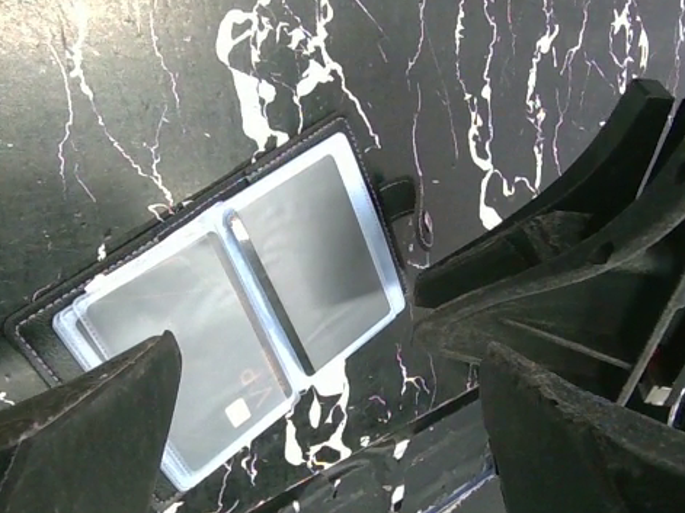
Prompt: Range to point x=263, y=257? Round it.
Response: 23 centimetres

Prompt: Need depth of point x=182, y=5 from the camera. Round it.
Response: 20 centimetres

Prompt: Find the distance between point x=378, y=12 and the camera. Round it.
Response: 25 centimetres

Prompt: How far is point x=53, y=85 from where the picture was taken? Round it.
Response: 18 centimetres

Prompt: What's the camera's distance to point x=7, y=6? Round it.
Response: 17 centimetres

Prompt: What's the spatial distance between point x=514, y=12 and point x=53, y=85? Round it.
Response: 24 centimetres

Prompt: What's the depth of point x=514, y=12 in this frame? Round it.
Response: 31 centimetres

